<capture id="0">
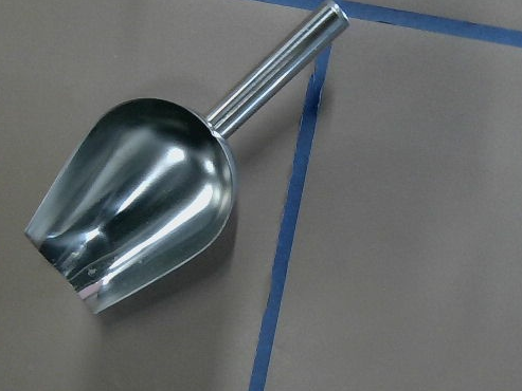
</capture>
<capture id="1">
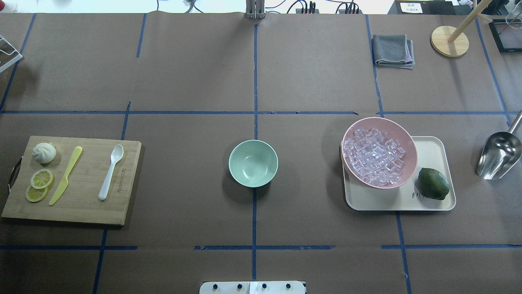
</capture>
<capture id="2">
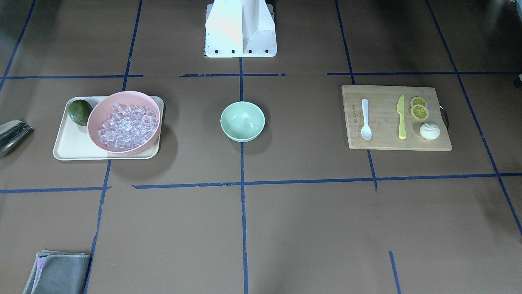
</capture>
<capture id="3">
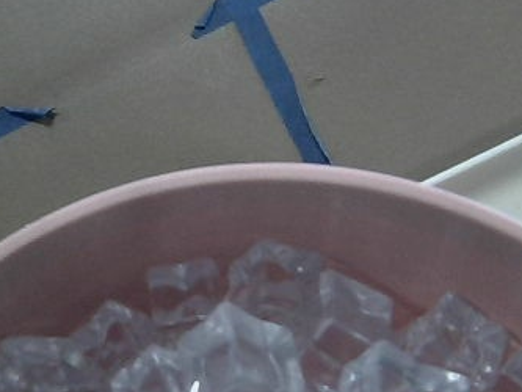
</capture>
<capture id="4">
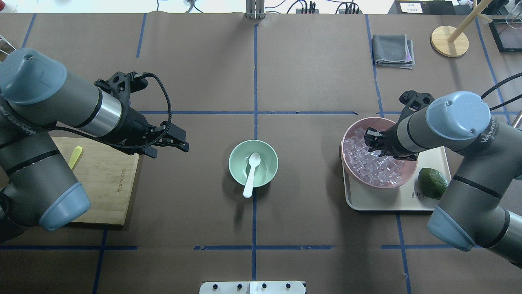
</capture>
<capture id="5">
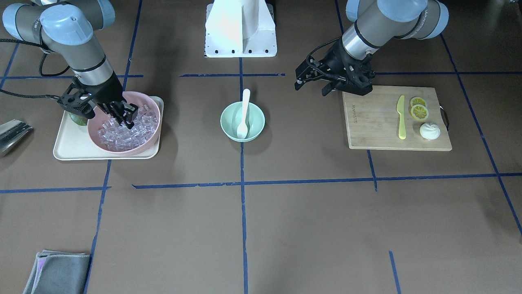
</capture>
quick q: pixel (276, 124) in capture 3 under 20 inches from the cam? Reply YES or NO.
YES
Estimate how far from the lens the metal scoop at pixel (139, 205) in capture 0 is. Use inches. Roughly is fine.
12 inches.
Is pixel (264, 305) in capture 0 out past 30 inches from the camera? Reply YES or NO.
NO
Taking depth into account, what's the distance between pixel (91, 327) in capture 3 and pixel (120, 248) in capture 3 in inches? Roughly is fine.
I get 1 inch.
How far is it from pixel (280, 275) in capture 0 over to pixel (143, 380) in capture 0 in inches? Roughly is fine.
Somewhere around 5 inches.
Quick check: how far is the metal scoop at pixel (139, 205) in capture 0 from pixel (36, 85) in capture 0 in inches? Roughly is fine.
Around 4 inches.
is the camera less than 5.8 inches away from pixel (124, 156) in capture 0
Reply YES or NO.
NO
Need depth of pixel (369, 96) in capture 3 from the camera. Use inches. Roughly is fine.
Depth: 10 inches.
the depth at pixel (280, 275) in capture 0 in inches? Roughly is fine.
Roughly 13 inches.
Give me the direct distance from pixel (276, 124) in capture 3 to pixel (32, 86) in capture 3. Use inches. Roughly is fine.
Around 3 inches.
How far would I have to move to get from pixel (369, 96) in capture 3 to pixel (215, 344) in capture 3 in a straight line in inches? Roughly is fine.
Just about 4 inches.
